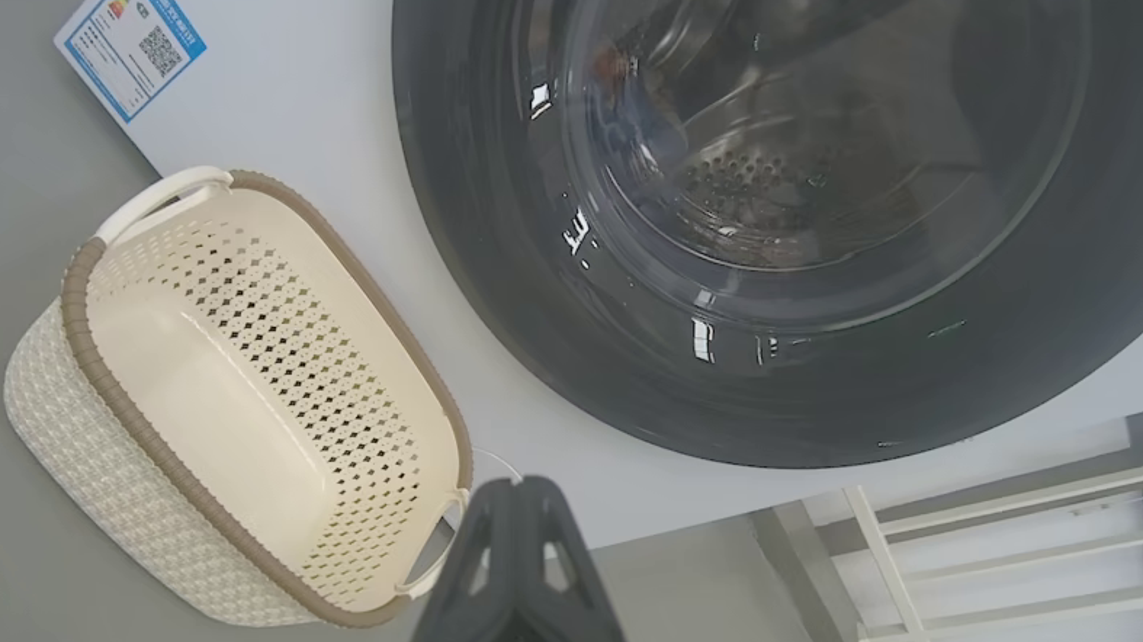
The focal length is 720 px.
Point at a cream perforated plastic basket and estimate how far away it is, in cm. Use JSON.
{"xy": [230, 404], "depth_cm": 55.6}
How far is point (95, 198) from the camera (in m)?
0.509
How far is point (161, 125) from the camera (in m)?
0.510
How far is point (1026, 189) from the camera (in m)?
0.390
